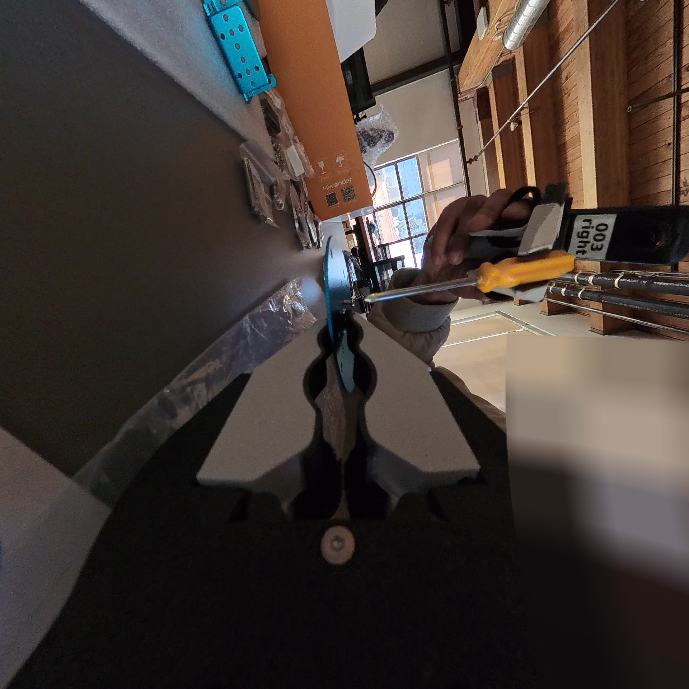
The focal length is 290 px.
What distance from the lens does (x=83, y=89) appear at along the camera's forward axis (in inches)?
3.85

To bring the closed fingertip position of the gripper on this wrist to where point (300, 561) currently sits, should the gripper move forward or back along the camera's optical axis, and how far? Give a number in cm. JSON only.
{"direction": "back", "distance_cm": 10.5}

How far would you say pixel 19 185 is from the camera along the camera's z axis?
2.91 inches

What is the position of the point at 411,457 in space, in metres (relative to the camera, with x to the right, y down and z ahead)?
(0.016, 0.027, 0.068)

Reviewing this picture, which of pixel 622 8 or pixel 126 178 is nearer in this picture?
pixel 126 178

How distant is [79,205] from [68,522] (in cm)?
8.8

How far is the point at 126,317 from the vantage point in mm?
95

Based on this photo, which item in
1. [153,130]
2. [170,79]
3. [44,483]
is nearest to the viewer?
[44,483]

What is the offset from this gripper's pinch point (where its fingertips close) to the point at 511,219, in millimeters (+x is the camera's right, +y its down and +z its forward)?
(128, -81, 68)

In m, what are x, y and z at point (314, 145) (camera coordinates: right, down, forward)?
(-0.040, -0.264, 0.384)

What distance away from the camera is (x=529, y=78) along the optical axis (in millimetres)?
3752

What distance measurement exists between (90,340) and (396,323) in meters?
0.328

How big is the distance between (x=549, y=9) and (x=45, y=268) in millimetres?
5852

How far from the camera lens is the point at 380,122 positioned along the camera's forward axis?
0.560 meters

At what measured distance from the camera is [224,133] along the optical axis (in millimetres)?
195

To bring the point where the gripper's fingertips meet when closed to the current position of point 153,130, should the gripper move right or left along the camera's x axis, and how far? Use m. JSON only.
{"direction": "left", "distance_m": 0.084}

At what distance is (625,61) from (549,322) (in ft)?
9.327

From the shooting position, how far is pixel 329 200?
1.339 feet

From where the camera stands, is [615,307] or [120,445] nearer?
[120,445]

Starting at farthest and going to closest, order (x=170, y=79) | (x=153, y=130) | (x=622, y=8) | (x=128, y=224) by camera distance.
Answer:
(x=622, y=8) → (x=170, y=79) → (x=153, y=130) → (x=128, y=224)

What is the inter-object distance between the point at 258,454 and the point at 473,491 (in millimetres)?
49

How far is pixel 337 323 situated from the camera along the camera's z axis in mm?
125

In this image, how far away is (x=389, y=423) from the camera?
77 millimetres

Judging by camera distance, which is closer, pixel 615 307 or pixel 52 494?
pixel 52 494

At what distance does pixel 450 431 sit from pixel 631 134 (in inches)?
177.12

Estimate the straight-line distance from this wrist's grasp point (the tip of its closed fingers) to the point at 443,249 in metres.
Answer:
0.175

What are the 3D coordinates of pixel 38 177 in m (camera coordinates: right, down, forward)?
(-0.083, -0.046, 0.079)
